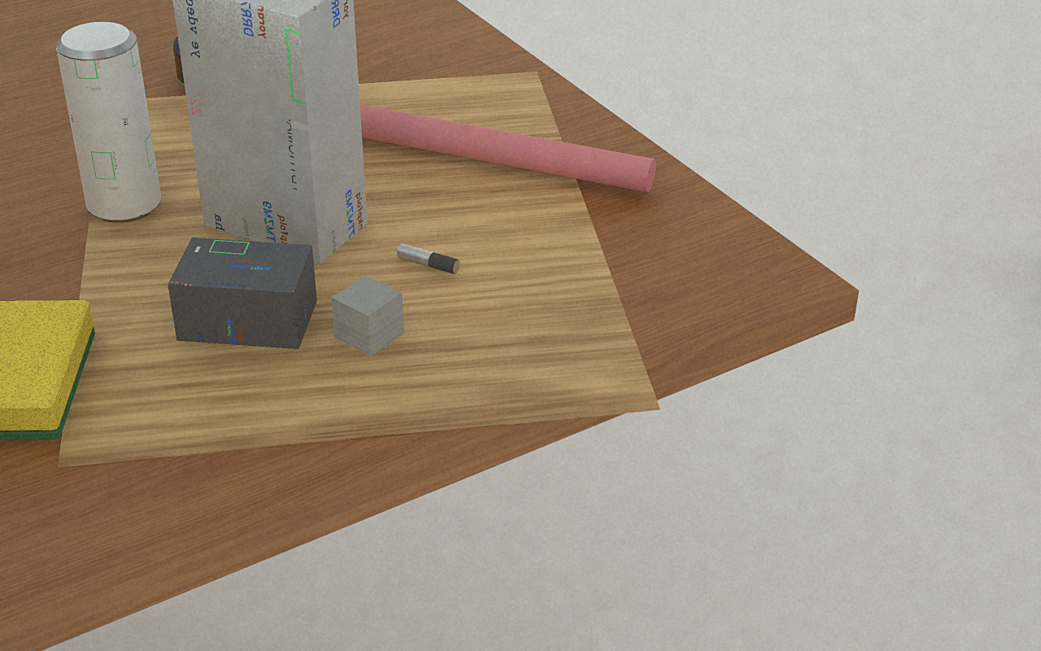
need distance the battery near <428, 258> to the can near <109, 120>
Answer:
The vector from the battery near <428, 258> to the can near <109, 120> has a length of 236 mm.
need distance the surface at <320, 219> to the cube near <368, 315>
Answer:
The vector from the surface at <320, 219> to the cube near <368, 315> has a length of 114 mm.
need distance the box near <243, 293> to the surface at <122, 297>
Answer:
The vector from the box near <243, 293> to the surface at <122, 297> has a length of 115 mm.
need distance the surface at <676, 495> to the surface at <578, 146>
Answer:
The vector from the surface at <676, 495> to the surface at <578, 146> has a length of 1138 mm.
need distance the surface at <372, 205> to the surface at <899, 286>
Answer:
The vector from the surface at <372, 205> to the surface at <899, 286> has a length of 1684 mm.
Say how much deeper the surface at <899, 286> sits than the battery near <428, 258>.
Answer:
Along the optical axis, the surface at <899, 286> lies beyond the battery near <428, 258> by 1575 mm.
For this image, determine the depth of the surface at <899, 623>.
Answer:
The scene depth at the surface at <899, 623> is 1992 mm.
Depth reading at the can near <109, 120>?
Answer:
In this image, the depth of the can near <109, 120> is roughly 1035 mm.
